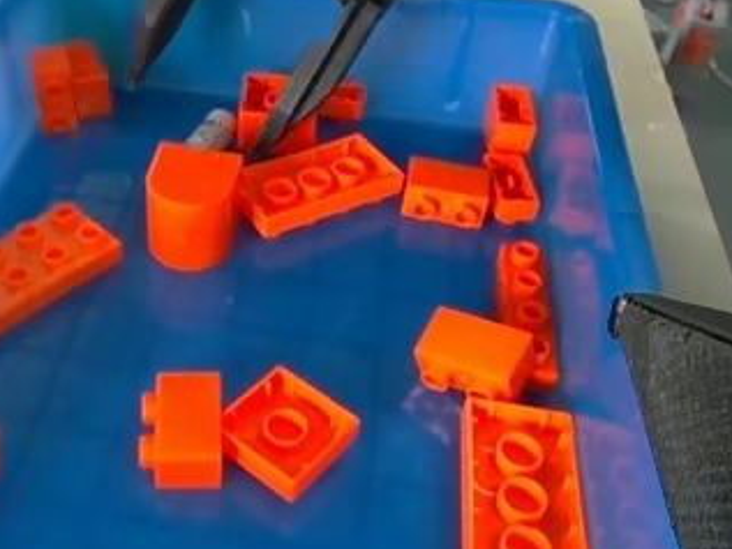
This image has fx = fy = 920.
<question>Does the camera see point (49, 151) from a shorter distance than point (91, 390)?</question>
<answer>No</answer>
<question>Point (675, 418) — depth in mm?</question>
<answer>About 94 mm</answer>
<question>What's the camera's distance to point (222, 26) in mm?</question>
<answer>About 368 mm</answer>
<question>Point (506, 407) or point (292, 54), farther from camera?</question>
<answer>Point (292, 54)</answer>
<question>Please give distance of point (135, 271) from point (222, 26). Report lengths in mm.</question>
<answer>About 123 mm</answer>
